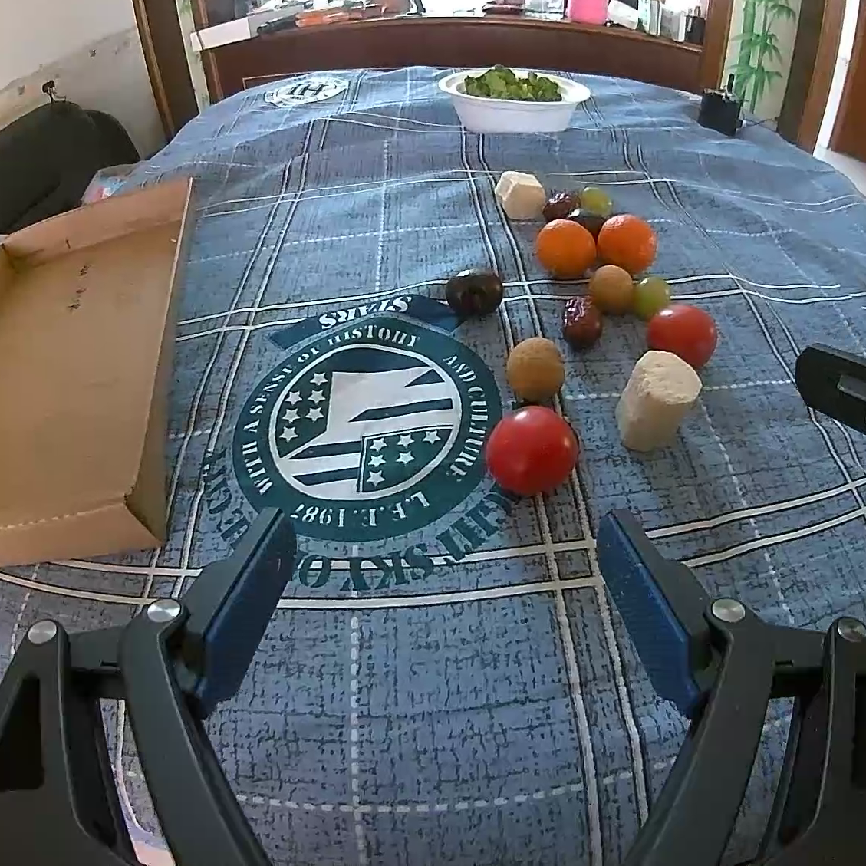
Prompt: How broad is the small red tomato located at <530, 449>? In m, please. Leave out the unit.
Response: 0.032

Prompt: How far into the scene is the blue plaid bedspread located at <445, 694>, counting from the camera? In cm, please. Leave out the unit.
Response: 12.2

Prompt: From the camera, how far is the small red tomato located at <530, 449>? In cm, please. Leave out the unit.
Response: 16.1

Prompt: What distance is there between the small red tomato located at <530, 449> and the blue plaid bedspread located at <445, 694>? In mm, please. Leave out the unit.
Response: 87

